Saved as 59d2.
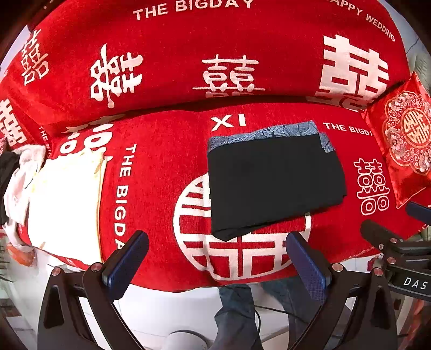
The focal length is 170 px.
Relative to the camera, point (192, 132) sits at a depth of 0.447 m.
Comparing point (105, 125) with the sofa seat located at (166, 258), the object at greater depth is point (105, 125).
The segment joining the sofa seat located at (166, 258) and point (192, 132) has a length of 0.332 m.
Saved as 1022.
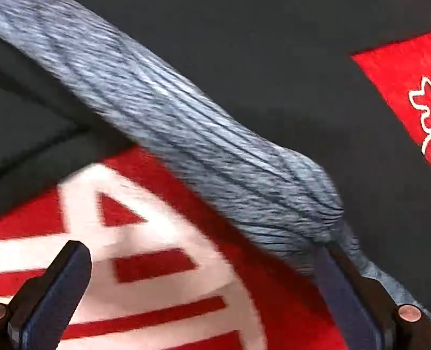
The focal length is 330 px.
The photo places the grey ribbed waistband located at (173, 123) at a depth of 0.157 m.
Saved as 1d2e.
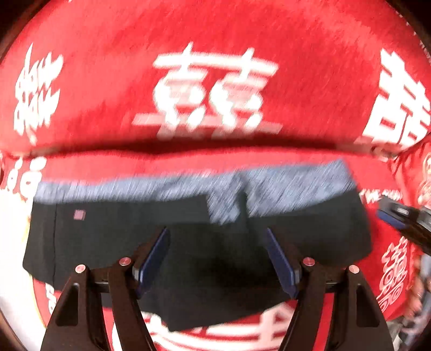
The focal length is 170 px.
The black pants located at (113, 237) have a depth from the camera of 0.211 m.
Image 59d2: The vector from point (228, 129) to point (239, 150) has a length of 0.139 m.
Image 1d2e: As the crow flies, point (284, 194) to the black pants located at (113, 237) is 0.273 m.
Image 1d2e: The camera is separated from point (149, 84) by 0.167 m.
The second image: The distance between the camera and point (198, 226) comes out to 0.169 m.
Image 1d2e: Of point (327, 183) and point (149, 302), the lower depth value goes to point (149, 302).
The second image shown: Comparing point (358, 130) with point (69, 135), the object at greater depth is point (358, 130).
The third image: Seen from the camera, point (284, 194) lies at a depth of 0.244 m.
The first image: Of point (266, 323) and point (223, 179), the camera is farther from point (266, 323).
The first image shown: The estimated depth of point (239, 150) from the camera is 0.320 m.
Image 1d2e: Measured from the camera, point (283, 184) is 0.250 m away.
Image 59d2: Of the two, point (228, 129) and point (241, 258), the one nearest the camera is point (241, 258).
